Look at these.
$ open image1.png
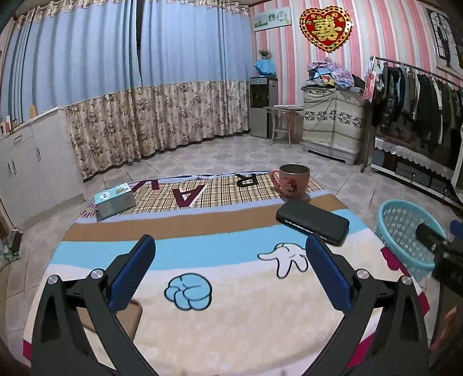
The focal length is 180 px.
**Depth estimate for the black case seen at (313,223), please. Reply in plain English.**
I'd estimate 339mm.

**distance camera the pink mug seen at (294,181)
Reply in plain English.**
Around 420mm.

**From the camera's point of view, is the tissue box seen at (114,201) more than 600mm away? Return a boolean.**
false

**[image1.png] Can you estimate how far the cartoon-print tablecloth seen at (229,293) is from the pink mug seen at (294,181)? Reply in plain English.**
That's roughly 291mm.

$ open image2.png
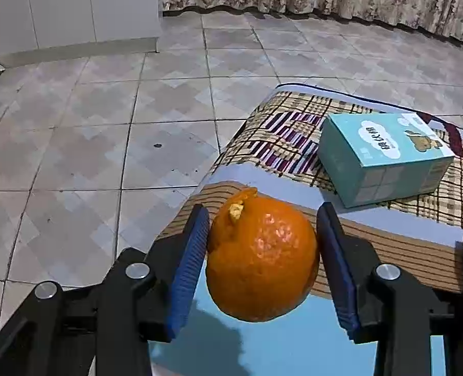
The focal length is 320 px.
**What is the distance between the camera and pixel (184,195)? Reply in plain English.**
Its depth is about 871mm.

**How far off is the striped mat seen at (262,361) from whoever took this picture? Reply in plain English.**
About 166mm.

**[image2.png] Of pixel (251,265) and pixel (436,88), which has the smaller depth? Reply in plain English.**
Pretty sure it's pixel (251,265).

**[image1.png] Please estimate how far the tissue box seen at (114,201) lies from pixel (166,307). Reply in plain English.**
311mm

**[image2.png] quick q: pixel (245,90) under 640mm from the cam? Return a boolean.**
false

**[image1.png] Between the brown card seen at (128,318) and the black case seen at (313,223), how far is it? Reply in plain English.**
It comes to 364mm.

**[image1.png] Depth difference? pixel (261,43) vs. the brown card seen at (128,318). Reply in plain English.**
Pixel (261,43) sits 2290mm further back.

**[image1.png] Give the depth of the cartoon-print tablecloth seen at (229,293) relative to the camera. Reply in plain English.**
Somewhere near 234mm.

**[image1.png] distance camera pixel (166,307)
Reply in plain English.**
Approximately 209mm.

